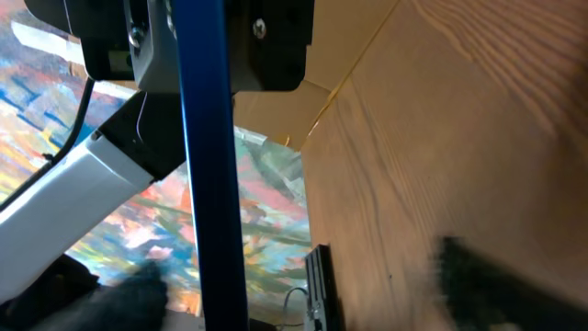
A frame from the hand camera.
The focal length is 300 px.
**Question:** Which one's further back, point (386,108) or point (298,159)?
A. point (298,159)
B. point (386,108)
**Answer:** A.

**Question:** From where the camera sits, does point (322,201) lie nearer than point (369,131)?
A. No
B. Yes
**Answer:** A.

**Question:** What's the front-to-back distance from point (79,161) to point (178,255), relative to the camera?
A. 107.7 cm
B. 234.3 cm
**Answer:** A.

